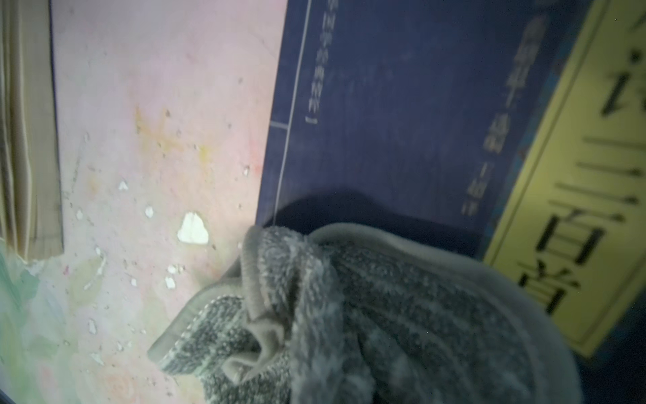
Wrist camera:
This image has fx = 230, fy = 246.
depth reading for the table at x=209, y=168 ... 115 mm
pixel x=341, y=376 depth ... 61 mm
camera depth of pixel x=342, y=322 ... 67 mm
spatial distance the table at x=209, y=168 to pixel x=88, y=75 ... 95 mm
which farther pixel x=90, y=369 vs pixel x=88, y=75 ... Pixel x=90, y=369
